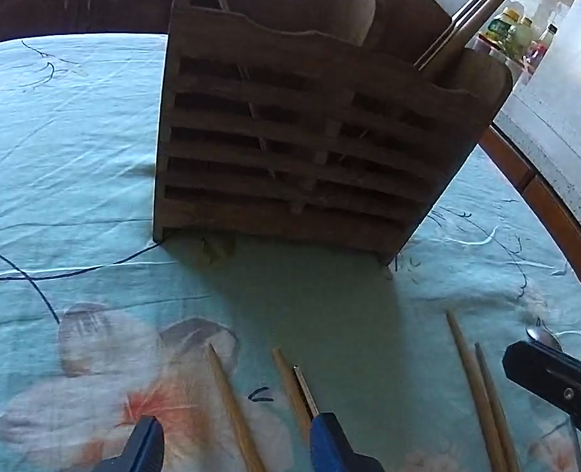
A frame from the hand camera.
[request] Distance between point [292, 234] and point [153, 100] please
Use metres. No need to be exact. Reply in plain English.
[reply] Best guess: 0.18 meters.
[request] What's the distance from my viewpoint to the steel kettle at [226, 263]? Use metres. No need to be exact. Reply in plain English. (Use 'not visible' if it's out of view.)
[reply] not visible
